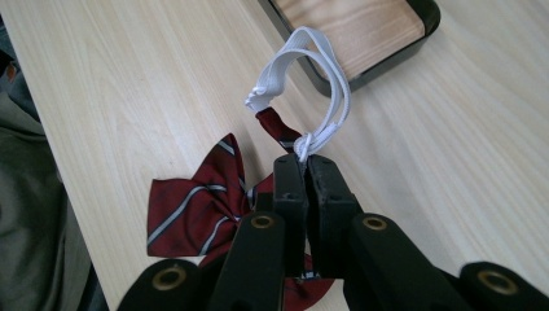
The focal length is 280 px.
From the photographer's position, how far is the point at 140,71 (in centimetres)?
25.2

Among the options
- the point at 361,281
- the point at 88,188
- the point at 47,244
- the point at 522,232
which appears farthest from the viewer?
the point at 47,244

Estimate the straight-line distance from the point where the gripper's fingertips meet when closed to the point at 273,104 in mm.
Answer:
133

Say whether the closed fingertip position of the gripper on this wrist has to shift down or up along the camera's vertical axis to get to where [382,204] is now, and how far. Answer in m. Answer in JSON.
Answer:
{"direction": "down", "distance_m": 0.028}

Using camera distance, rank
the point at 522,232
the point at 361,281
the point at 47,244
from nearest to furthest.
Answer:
the point at 361,281, the point at 522,232, the point at 47,244

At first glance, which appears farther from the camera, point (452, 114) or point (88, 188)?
point (88, 188)

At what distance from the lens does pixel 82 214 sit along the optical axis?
236 mm

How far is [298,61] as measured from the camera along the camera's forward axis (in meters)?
0.231

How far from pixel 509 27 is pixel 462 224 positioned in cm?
15.9

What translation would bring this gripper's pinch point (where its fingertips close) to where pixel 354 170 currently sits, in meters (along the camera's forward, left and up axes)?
(0.106, -0.054, -0.003)

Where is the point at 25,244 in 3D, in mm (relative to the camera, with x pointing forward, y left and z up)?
(286, 254, -90)

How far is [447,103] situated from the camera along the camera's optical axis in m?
0.218

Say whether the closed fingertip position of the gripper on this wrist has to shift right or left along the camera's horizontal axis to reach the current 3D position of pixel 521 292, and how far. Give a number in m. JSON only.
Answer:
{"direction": "right", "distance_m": 0.037}

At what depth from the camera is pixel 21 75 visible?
13.22 inches

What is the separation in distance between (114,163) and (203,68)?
11.3 centimetres

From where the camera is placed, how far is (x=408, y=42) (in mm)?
216

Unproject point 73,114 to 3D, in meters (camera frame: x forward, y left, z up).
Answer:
(0.253, 0.182, 0.038)

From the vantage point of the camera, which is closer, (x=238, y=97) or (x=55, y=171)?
(x=238, y=97)

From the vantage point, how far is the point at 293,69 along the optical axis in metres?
0.237

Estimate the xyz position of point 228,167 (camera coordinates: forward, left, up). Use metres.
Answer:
(0.206, 0.033, -0.008)

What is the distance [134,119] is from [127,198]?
0.068 meters

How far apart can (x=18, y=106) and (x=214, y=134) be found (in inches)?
10.35

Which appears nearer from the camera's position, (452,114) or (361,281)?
(361,281)

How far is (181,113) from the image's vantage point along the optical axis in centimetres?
24.1

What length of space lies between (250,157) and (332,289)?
0.385 ft

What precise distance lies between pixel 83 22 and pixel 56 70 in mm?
53

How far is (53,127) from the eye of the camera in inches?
9.95
